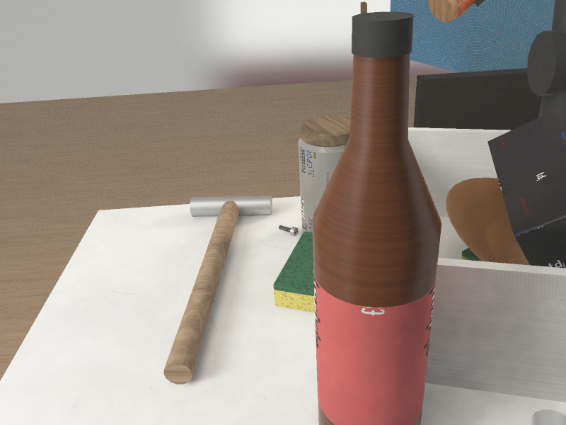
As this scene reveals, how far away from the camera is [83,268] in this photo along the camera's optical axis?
0.62 meters

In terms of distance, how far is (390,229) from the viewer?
275mm

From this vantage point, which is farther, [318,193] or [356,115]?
[318,193]

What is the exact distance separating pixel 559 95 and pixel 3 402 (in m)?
0.68

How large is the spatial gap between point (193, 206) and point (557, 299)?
46.7 centimetres

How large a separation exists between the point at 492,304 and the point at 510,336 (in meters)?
0.03

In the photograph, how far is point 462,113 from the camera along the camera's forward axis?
2.21 m

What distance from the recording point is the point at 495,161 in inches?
20.45

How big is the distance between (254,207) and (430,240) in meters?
0.43

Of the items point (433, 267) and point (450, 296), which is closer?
point (433, 267)

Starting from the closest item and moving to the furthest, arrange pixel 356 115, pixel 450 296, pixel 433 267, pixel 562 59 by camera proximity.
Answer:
pixel 356 115
pixel 433 267
pixel 450 296
pixel 562 59

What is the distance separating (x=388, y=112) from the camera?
26.3 centimetres

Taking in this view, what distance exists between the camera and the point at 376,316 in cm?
29.6

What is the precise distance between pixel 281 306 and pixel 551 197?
0.883 feet

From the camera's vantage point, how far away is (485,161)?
2.063 ft

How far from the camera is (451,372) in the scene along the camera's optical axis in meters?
0.42

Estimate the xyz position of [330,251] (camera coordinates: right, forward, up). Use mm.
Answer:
(27, 292, -22)

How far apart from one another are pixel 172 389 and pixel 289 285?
0.491 ft

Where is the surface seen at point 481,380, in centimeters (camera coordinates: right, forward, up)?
(16.2, 42.0, -13.7)

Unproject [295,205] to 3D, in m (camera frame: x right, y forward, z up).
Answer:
(0.018, 0.732, 0.010)

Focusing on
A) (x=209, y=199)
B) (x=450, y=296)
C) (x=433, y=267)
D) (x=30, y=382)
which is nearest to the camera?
(x=433, y=267)

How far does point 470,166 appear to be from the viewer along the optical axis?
2.086 feet
